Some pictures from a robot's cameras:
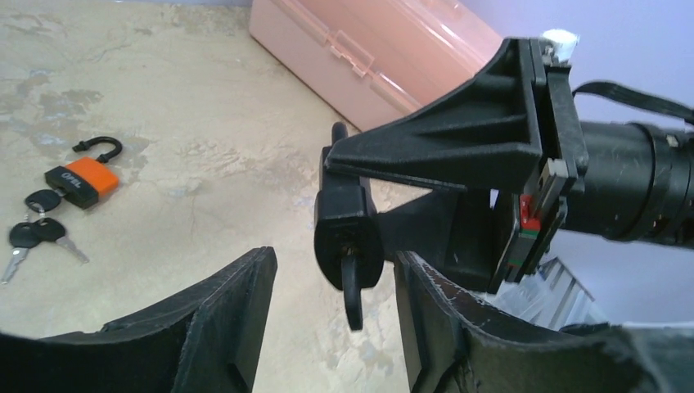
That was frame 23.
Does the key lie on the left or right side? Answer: Left.
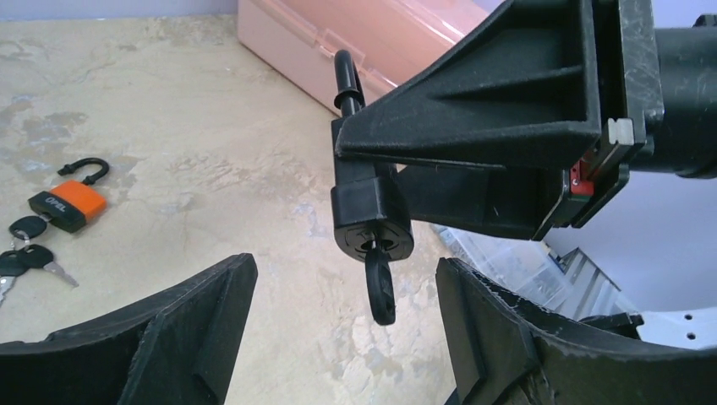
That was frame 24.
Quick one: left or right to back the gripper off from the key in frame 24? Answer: Right.
